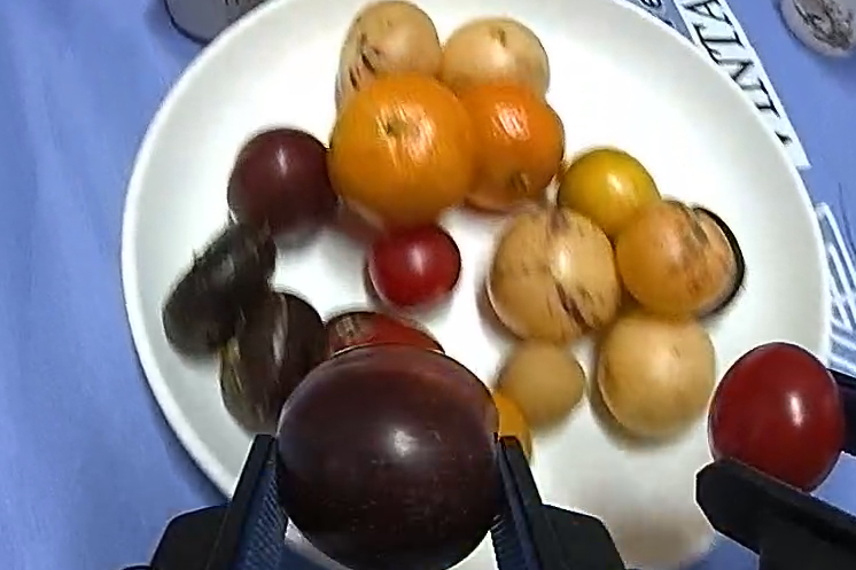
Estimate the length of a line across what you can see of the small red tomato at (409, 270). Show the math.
Real size ≈ 3.1 cm
Edge pixels: (367, 279), (461, 261)
Size in pixels = √((461 - 367)² + (279 - 261)²) = 96 px
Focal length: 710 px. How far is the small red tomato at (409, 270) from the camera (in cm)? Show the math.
Depth = focal length × real size / size in pixels = 710 × 3.1 / 96 = 22.9 cm
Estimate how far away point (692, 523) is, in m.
0.200
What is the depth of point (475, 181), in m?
0.243
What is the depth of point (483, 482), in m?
0.108
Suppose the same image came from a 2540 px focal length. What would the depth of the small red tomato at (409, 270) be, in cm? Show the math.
Depth = focal length × real size / size in pixels = 2540 × 3.1 / 96 = 82.0 cm
